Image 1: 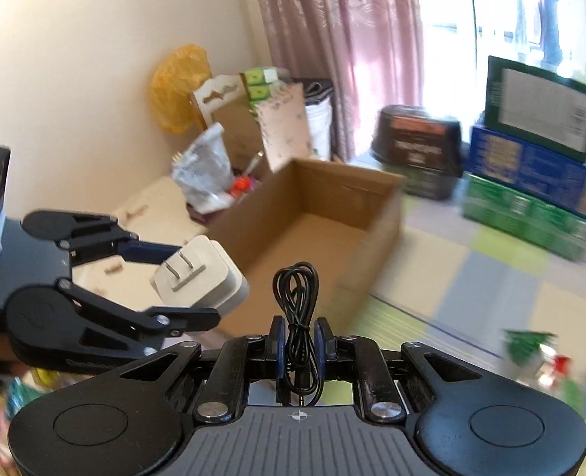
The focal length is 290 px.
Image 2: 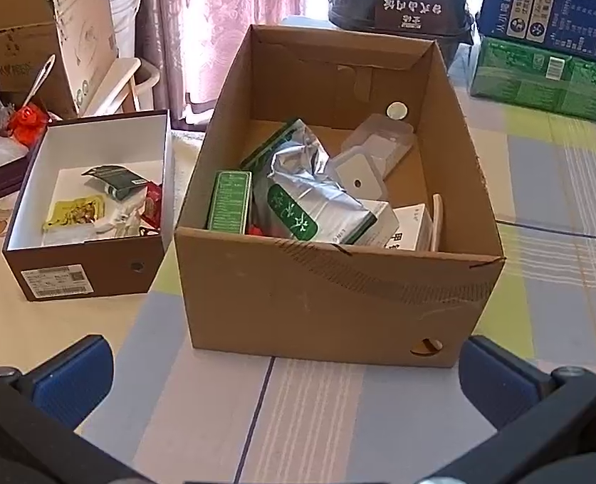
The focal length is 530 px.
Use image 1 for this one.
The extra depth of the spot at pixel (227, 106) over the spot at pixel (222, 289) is 109.7 cm.
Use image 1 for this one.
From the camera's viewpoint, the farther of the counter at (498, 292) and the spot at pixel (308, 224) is the spot at pixel (308, 224).
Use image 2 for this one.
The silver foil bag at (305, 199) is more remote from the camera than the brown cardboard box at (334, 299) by 5.8 cm.
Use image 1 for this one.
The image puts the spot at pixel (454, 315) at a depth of 36.4 cm.
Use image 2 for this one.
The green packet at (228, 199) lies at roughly 43.3 cm from the camera.
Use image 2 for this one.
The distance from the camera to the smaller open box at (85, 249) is 69.5 cm.
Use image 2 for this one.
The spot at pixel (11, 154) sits 92.4 cm from the camera.
